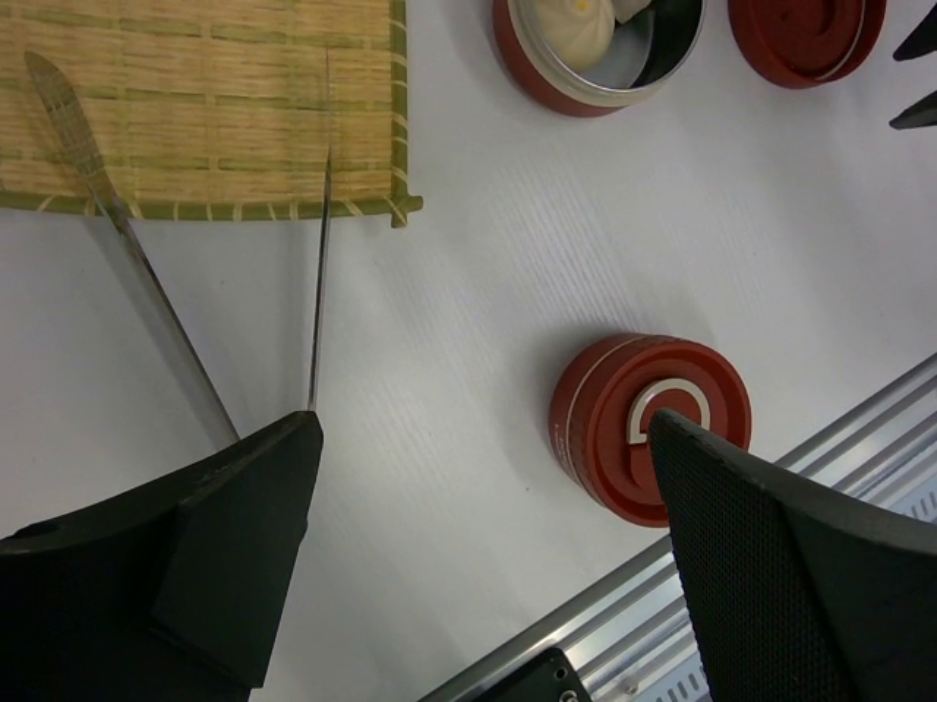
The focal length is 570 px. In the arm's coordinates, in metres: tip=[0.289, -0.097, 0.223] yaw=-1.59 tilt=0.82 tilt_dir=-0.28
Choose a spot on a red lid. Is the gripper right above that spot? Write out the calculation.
Red lid: pixel (630, 376)
Going straight down, the gripper lands at: (393, 356)
Error right in the picture ≈ 0.131 m
Error up in the picture ≈ -0.010 m
Picture right, in the arm's axes = (cos(yaw), sin(yaw)) = (cos(-1.59), sin(-1.59)) = (-0.019, -1.000)
Picture up, in the arm's axes = (-sin(yaw), cos(yaw)) = (1.000, -0.019)
Move = error right × picture right + error up × picture up = 0.131 × (-0.019, -1.000) + (-0.010) × (1.000, -0.019) = (-0.012, -0.131) m
Goal = tip + move = (0.289, -0.097) + (-0.012, -0.131) = (0.277, -0.228) m
Length of the move = √((-0.012)² + (-0.131)²) = 0.132 m
Lined up (within 0.02 m)? 0.132 ≥ 0.02, so no
